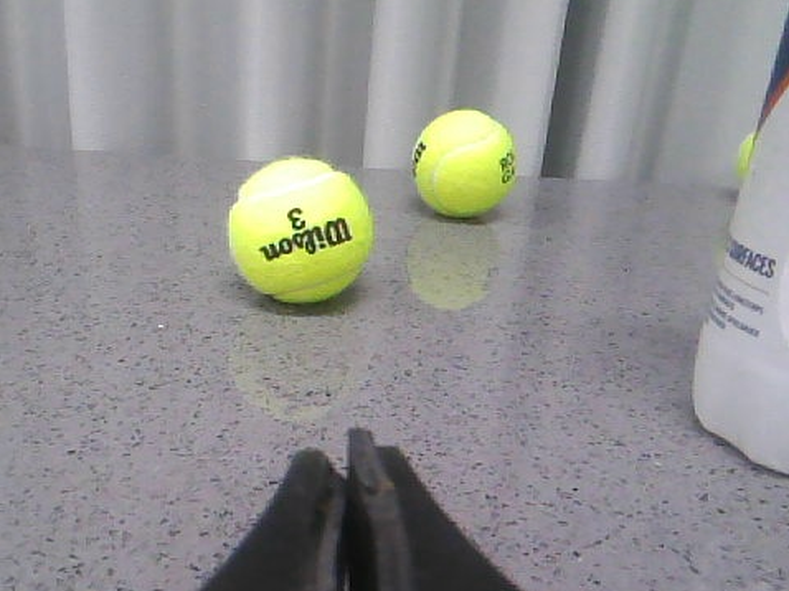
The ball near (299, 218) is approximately 6.6 centimeters in width.
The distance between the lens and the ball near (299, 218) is 36.0 centimeters.
